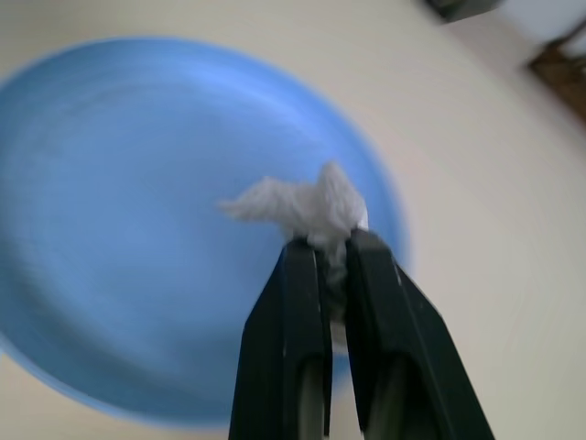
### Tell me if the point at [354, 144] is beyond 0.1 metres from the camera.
Yes.

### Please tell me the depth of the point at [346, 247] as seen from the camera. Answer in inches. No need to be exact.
3 inches.

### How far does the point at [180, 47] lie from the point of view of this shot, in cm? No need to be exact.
21 centimetres.

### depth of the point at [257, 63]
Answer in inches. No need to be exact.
9 inches.

